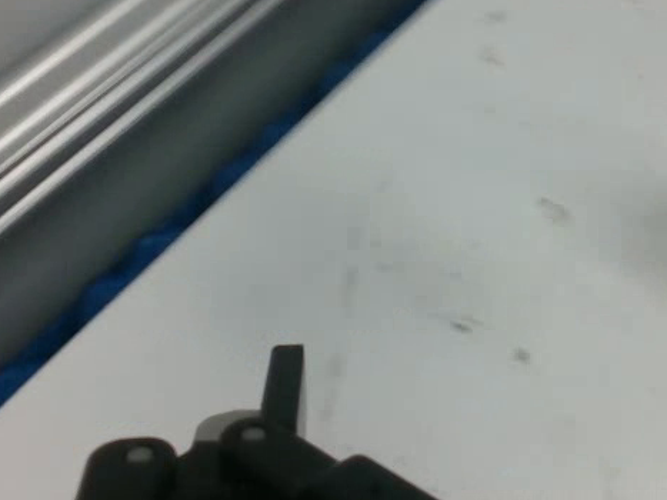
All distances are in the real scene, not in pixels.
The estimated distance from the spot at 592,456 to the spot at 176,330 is 9 inches.
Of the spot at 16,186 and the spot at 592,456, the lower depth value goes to the spot at 592,456.
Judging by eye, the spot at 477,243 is 19 inches from the camera.
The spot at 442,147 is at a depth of 20 inches.
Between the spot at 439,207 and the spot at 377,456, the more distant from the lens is the spot at 439,207.
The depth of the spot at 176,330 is 18 inches.
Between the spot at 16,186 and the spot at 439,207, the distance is 10 inches.
